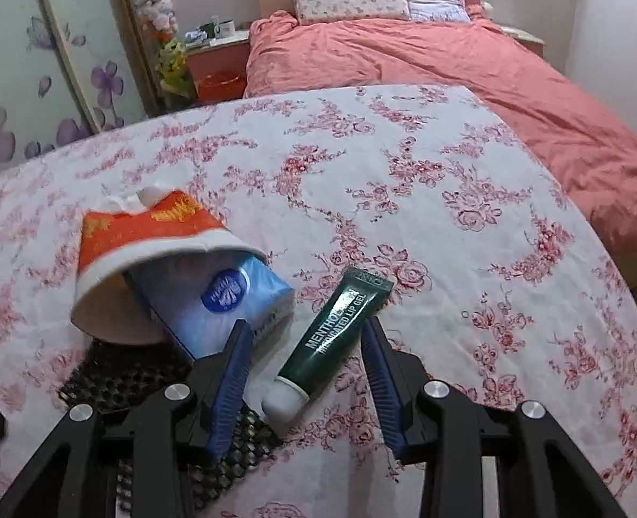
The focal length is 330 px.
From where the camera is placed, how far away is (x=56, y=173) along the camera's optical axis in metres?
0.27

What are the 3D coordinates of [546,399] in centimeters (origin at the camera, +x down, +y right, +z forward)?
(6.2, 9.9, 11.1)

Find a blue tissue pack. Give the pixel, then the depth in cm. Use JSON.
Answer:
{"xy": [213, 303], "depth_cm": 12.7}

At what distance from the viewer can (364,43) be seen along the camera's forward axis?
3.986ft

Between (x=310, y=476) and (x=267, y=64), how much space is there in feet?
4.44

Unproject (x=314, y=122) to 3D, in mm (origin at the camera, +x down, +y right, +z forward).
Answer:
(-112, -2, 261)

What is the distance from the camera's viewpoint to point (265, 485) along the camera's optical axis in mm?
103

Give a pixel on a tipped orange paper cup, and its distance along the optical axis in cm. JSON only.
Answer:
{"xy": [148, 244], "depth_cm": 12.1}

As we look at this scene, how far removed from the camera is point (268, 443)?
4.47 inches

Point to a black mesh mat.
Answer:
(110, 384)

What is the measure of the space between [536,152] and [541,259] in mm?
665

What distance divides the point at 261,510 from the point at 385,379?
73mm

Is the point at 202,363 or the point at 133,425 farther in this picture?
the point at 202,363

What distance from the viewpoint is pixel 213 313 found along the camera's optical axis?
12.5 cm

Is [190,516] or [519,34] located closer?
[190,516]

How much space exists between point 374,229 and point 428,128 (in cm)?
12.7

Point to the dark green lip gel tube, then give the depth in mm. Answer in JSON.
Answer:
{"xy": [337, 330], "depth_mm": 131}

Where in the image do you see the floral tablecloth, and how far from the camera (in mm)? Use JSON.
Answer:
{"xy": [445, 228], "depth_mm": 177}

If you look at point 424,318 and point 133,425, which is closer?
point 133,425

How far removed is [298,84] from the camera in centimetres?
92.8

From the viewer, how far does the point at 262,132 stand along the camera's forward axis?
0.26 metres

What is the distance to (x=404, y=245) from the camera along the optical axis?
172 mm
